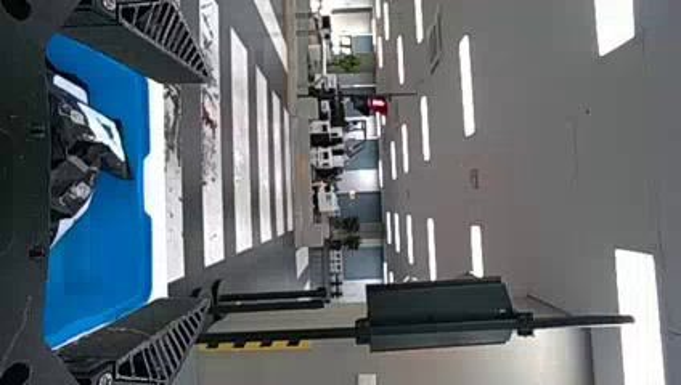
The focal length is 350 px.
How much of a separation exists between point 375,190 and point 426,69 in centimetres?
603.0

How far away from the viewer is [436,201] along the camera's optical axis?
6.129 m

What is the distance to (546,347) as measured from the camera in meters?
2.334

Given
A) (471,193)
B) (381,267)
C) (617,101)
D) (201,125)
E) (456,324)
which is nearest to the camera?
(456,324)

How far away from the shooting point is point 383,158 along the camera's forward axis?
11.795 m

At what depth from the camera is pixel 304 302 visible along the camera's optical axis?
2408 mm

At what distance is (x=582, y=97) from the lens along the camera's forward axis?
7.592 feet

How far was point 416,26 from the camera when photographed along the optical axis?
6949 millimetres

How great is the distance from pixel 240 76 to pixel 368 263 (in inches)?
359.09

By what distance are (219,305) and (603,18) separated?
3.119m

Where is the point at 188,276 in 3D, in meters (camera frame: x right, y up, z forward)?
(-1.011, -0.572, 2.295)

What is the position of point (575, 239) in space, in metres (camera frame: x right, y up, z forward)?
(1.670, -0.352, 2.457)

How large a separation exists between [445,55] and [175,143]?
4347 millimetres

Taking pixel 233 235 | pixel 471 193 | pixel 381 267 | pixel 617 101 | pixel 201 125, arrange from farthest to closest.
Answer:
pixel 381 267
pixel 471 193
pixel 233 235
pixel 201 125
pixel 617 101

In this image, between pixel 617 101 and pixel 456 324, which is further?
pixel 617 101

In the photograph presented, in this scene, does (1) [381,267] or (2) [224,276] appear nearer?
(2) [224,276]

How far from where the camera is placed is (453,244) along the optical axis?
5.271m

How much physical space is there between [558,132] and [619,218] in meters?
0.820

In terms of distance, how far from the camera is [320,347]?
236.9cm

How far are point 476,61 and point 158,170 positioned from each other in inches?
165.64

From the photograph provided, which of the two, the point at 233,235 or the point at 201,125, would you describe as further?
the point at 233,235

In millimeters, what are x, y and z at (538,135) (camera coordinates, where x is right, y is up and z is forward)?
(1628, 455, 2849)

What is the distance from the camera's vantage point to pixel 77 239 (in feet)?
1.526
